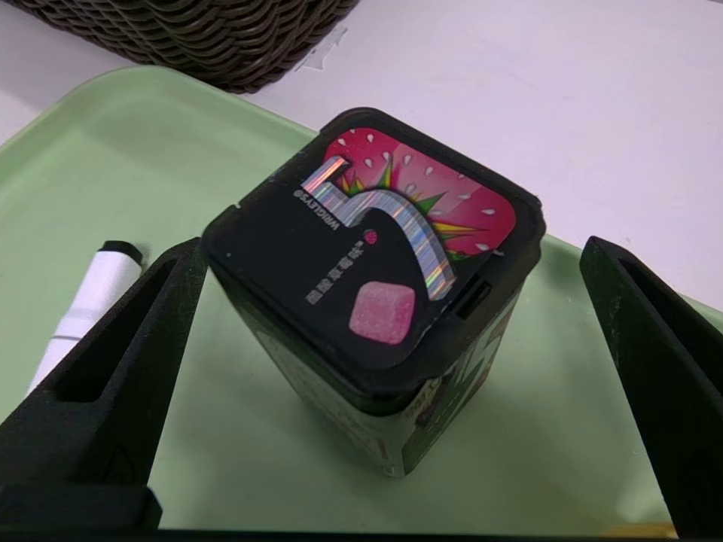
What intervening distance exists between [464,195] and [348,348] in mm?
32

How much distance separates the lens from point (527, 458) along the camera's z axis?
133mm

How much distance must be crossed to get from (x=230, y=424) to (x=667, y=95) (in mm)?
214

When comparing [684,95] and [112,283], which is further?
[684,95]

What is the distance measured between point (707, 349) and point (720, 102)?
6.60 inches

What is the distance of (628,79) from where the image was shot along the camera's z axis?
0.212 metres

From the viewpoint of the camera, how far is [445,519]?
12.8 cm

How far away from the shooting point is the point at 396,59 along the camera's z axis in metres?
0.231

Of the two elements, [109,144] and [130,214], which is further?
[109,144]

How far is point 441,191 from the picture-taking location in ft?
0.267

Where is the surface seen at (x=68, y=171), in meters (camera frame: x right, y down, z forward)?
(-0.126, -0.043, 0.205)

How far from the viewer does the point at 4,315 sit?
0.559 feet

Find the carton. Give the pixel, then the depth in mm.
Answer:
(367, 285), 74 mm

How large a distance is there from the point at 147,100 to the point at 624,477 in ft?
0.758

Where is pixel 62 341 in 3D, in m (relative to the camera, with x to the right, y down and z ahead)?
(-0.091, 0.021, 0.144)

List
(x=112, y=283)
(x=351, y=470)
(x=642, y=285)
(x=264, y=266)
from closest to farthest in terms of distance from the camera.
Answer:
(x=264, y=266) → (x=642, y=285) → (x=351, y=470) → (x=112, y=283)

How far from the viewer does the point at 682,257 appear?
0.166 metres

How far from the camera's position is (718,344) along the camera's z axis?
0.083 metres
